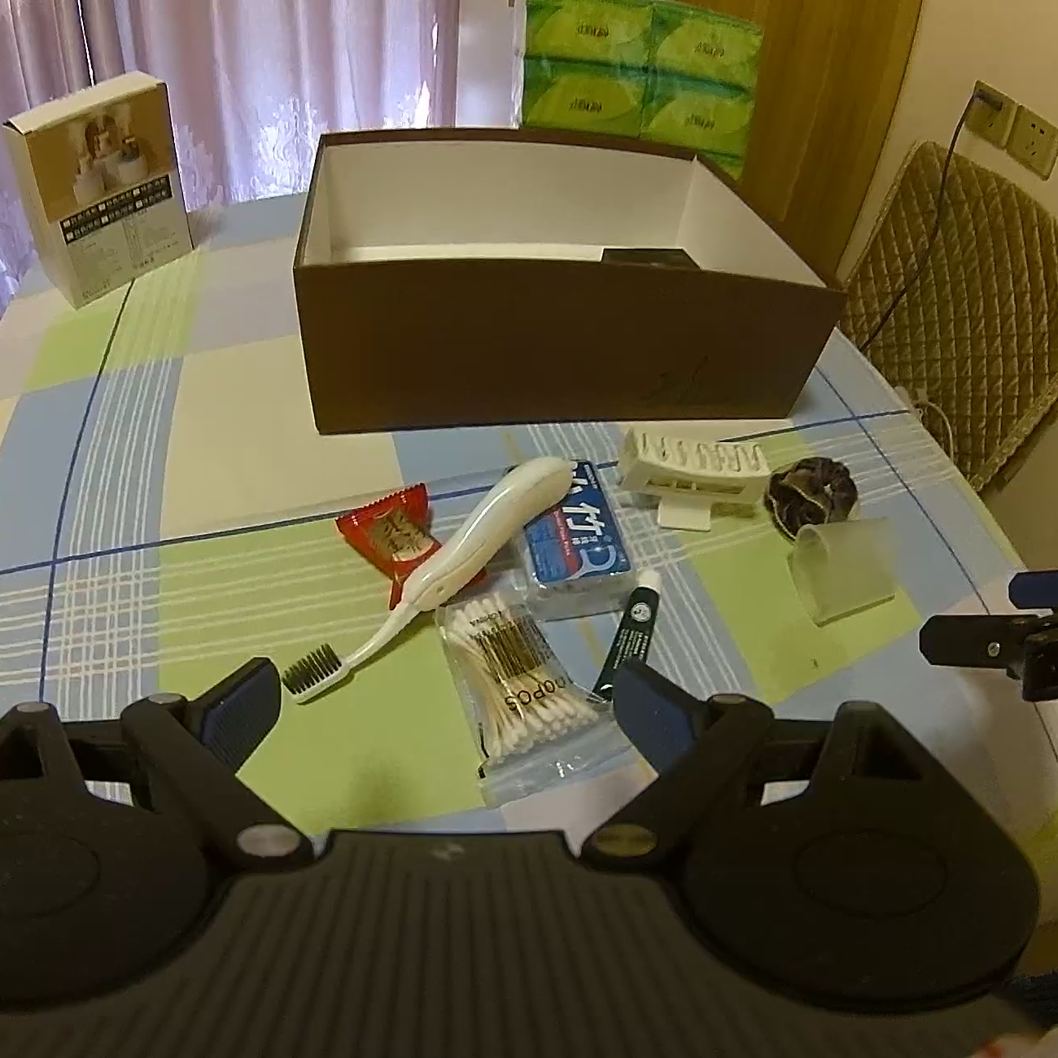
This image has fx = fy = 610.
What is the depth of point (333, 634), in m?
0.295
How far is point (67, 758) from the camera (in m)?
0.070
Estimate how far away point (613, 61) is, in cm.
47.4
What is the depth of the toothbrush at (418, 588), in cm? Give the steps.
Real span ≈ 17.6 cm
Endpoints: (293, 698), (565, 460)
Span in pixels = √((565 - 293)² + (698 - 460)²) = 361 px
Distance = focal length · real span / span in pixels = 610 · 17.6 / 361 = 29.7 cm
